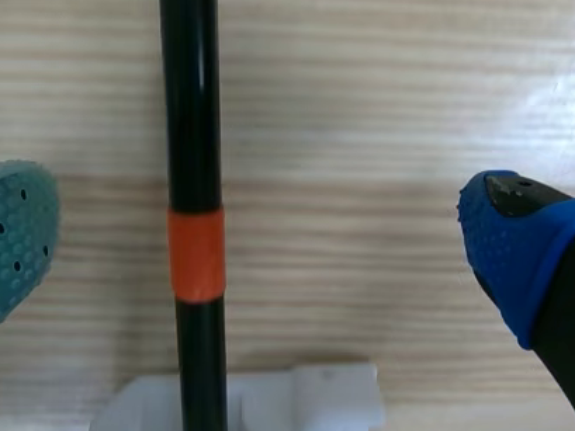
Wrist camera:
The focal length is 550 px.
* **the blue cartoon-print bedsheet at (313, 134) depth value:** no blue cartoon-print bedsheet in view
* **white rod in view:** no
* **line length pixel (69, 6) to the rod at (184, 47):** 36 millimetres
